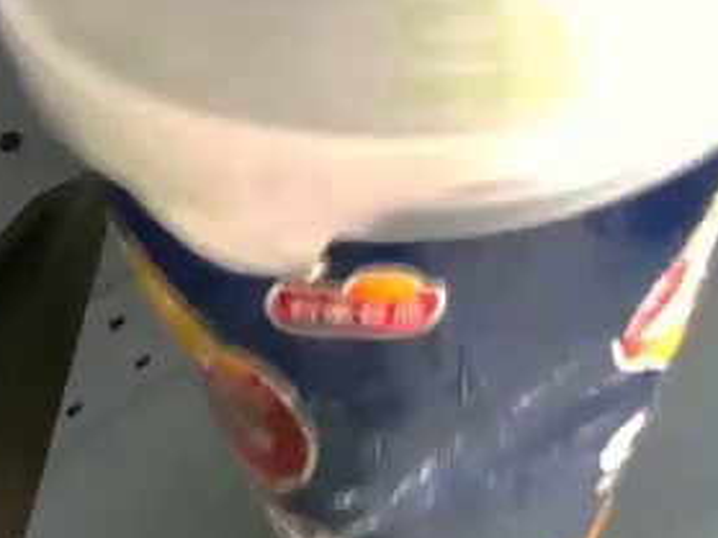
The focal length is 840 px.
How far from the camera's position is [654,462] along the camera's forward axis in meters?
0.248

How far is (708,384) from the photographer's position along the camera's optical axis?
0.261 metres

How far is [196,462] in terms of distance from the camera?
263 millimetres

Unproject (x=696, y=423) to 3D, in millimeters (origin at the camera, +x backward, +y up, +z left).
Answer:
(-253, -46, -101)

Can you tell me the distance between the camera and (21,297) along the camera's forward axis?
0.099 metres

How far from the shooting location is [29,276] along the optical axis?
102 millimetres

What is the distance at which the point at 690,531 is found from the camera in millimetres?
234

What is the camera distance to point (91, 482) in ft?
0.862

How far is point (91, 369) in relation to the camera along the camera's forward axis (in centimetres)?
25.6

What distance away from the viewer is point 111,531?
25.3 centimetres
